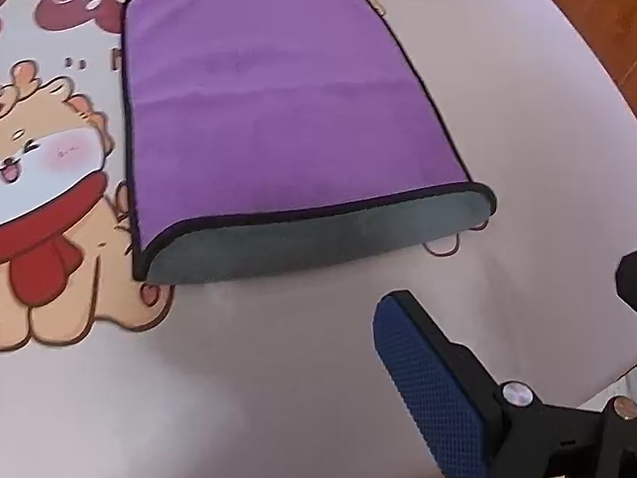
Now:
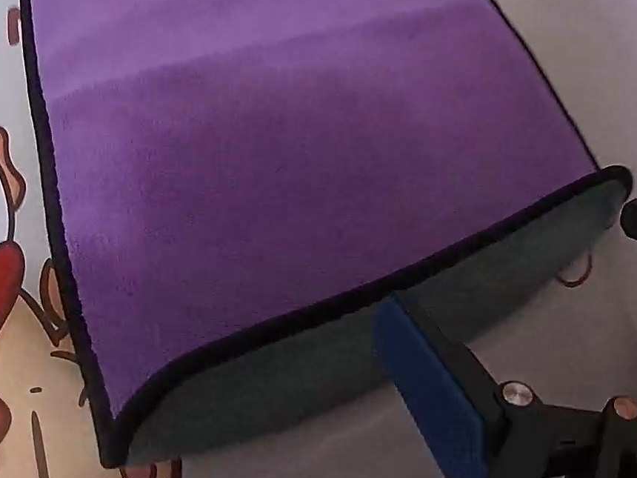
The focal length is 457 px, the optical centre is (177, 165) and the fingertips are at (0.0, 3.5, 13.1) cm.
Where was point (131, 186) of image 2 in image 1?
[174, 150]
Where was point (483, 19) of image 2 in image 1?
[409, 91]
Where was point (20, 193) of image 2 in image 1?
[111, 147]
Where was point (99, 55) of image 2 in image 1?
[166, 83]
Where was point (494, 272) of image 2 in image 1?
[371, 222]
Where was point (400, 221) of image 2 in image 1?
[322, 186]
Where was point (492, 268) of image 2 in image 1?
[369, 219]
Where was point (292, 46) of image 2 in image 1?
[281, 92]
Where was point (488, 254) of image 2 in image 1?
[375, 212]
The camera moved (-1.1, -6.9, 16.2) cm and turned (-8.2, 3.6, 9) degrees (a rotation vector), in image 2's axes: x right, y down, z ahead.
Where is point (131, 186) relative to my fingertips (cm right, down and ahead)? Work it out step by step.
Match in image 1: (174, 150)
Lens distortion: small
Without the rotation = (174, 150) rotated by (8.2, -3.6, -9) degrees = (137, 87)
Disparity in y = 87 - 186 = -99 px
Pixels from centre = 87 - 165 = -78 px
Depth = (focal length * move down - pixels from centre * move ahead) / disparity = (457 * (-6.9) - (-78) * 16.2) / (-99) = (-3153.3 - (-1263.6)) / (-99) = -1889.7 / (-99) = 19.1 cm
Right of the camera = (x - centre x) * depth / focal length = (131 - 177) * 19.1 / 457 = -1.9 cm
Down from the camera = (y - centre y) * depth / focal length = (186 - 165) * 19.1 / 457 = 0.9 cm
Offset = (right, down, depth) - fingertips = (-1.9, 0.9, 19.1) - (0.0, 3.5, 13.1) = (-1.9, -2.6, 6.0) cm
Between the fingers? no
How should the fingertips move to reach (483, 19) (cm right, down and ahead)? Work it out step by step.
Match in image 1: (409, 91)
Lens distortion: too large to triangulate
Estimated depth ~ 23.2 cm
Right of the camera ~ 19.4 cm
Down from the camera ~ -9.3 cm
Offset = (right, down, depth) - fingertips = (19.4, -9.3, 23.2) - (0.0, 3.5, 13.1) = (19.4, -12.8, 10.1) cm
Between the fingers? no
